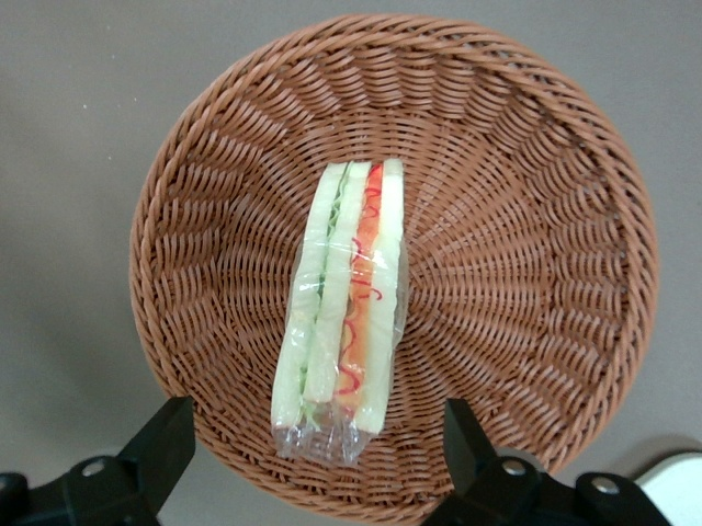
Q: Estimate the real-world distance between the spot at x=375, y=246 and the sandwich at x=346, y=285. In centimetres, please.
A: 2.6 centimeters.
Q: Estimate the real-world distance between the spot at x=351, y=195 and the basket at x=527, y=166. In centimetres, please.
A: 10.8 centimeters.
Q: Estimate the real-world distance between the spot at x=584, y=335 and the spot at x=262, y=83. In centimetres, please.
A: 23.0 centimeters.
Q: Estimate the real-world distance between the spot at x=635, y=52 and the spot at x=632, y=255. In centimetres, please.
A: 13.1 centimeters.
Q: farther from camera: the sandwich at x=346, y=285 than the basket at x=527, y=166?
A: Nope.
